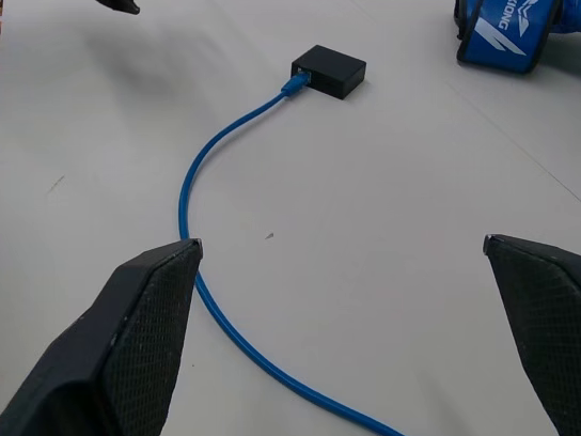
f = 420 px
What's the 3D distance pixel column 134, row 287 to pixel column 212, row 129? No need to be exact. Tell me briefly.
Estimated: 27cm.
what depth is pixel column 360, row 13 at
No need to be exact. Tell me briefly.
Estimated at 48cm.
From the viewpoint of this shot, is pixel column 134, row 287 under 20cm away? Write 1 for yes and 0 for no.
1
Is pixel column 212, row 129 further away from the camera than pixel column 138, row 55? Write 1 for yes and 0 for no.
0
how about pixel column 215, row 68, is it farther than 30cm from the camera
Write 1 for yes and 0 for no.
1
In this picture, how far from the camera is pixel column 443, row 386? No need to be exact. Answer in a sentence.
The camera is 20cm from pixel column 443, row 386.
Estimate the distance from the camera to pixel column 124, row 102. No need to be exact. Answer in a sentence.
The depth is 34cm.
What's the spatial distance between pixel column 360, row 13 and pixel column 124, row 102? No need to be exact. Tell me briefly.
Estimated: 29cm.
